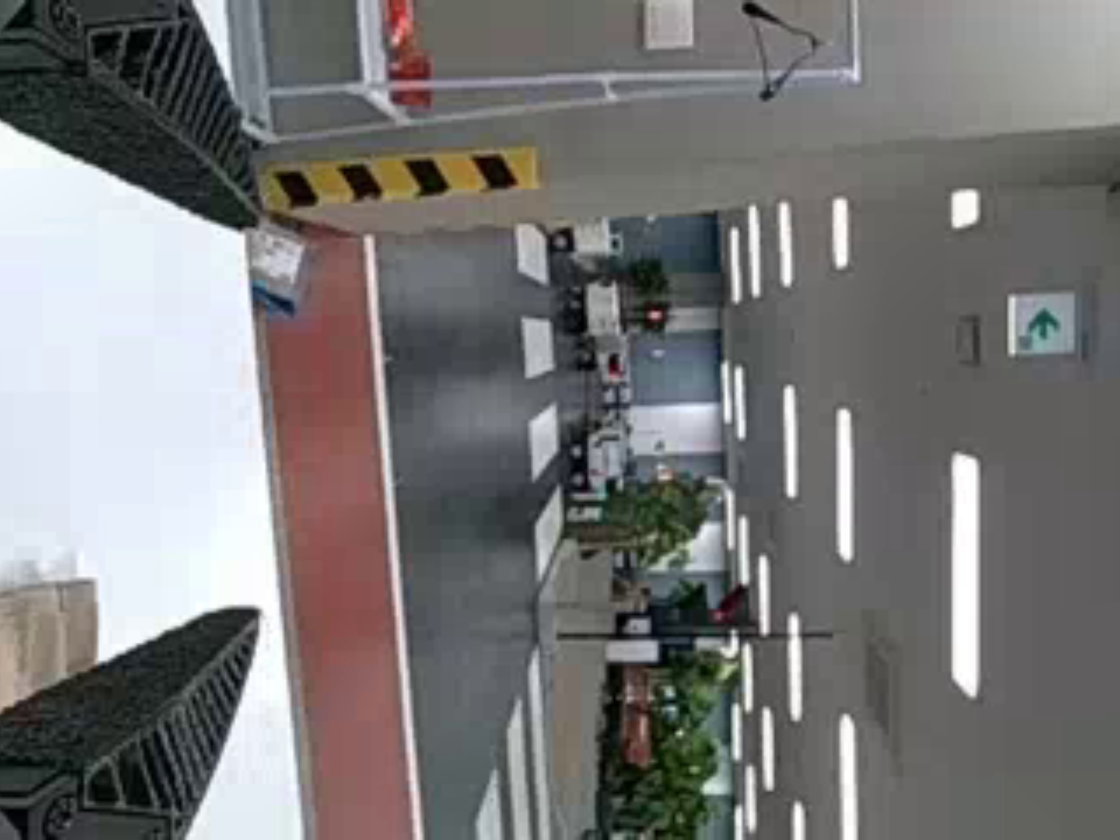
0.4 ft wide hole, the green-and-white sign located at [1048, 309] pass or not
no

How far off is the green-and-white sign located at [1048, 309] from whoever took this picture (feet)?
9.0

